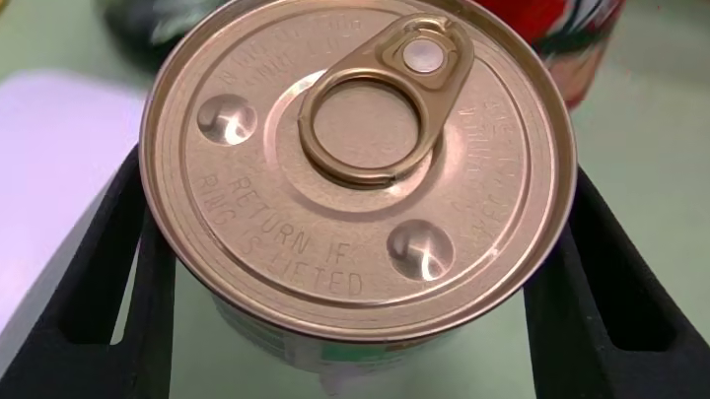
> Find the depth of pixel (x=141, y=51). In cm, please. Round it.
22
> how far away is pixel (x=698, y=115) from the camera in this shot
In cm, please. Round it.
24
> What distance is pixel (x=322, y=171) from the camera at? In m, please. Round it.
0.10
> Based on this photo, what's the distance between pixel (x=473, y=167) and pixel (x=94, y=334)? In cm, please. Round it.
6
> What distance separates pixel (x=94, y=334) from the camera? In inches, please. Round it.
4
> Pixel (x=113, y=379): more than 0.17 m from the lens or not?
No
